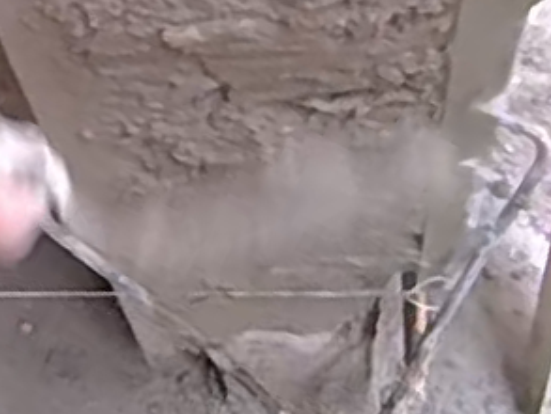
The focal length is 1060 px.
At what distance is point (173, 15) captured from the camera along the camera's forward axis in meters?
0.38

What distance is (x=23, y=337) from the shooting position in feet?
2.72

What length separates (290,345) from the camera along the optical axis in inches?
27.97

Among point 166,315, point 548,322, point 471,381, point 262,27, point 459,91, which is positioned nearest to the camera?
point 262,27

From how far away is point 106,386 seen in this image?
809 millimetres

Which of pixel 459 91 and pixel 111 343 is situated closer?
pixel 459 91

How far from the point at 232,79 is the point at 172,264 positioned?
177 millimetres

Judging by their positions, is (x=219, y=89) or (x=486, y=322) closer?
(x=219, y=89)

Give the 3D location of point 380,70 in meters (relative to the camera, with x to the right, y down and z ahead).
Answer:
(0.041, -0.054, 0.415)

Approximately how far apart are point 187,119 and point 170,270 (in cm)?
15.5

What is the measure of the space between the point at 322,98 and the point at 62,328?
0.46 meters

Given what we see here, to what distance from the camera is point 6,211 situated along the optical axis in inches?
13.99

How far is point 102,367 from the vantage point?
81.6 centimetres

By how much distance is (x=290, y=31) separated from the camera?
38.7cm

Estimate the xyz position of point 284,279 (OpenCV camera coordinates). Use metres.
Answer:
(0.005, 0.040, 0.590)

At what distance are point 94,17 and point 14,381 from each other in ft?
1.63

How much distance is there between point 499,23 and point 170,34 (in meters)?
0.12

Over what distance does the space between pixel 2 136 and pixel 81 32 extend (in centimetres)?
5.2

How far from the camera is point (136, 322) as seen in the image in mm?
659

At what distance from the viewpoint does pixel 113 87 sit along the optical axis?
0.43 m

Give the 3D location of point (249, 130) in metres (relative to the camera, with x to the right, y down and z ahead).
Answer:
(-0.011, -0.033, 0.453)

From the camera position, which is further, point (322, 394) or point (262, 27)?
point (322, 394)

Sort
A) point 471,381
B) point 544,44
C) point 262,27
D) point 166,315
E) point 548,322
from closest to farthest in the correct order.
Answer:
point 262,27 → point 166,315 → point 548,322 → point 471,381 → point 544,44
